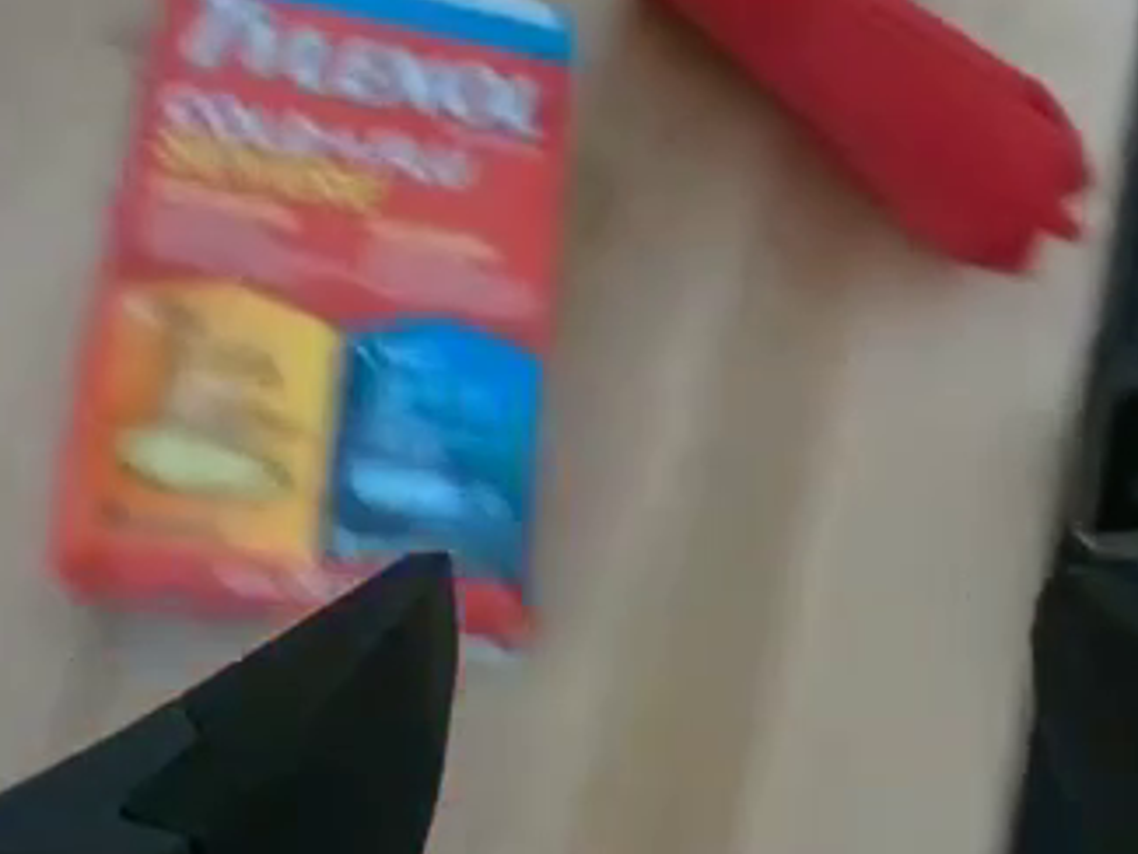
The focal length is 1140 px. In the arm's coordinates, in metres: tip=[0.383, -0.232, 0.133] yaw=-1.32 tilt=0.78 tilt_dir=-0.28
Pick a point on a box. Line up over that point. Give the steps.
Box: at (327, 341)
Where the gripper would land: (395, 683)
Error right in the image ≈ -0.024 m
Error up in the image ≈ 0.058 m
Image right, in the arm's axes = (cos(yaw), sin(yaw)) = (cos(-1.32), sin(-1.32)) = (0.248, -0.969)
Image up, in the arm's axes = (-sin(yaw), cos(yaw)) = (0.969, 0.248)
Move = error right × image right + error up × image up = -0.024 × (0.248, -0.969) + 0.058 × (0.969, 0.248) = (0.050, 0.038) m
Goal = tip + move = (0.383, -0.232) + (0.050, 0.038) = (0.433, -0.194) m
Distance to move = √(0.050² + 0.038²) = 0.063 m
Lined up before the move (within 0.02 m)? 0.063 ≥ 0.02, so no
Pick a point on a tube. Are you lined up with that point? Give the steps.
Tube: at (863, 54)
Where the gripper would land: (395, 683)
Error right in the image ≈ 0.079 m
Error up in the image ≈ 0.132 m
Image right, in the arm's axes = (cos(yaw), sin(yaw)) = (cos(-1.32), sin(-1.32)) = (0.248, -0.969)
Image up, in the arm's axes = (-sin(yaw), cos(yaw)) = (0.969, 0.248)
Move = error right × image right + error up × image up = 0.079 × (0.248, -0.969) + 0.132 × (0.969, 0.248) = (0.147, -0.044) m
Goal = tip + move = (0.383, -0.232) + (0.147, -0.044) = (0.530, -0.276) m
Distance to move = √(0.147² + (-0.044)²) = 0.153 m
Lined up (within 0.02 m)? 0.153 ≥ 0.02, so no
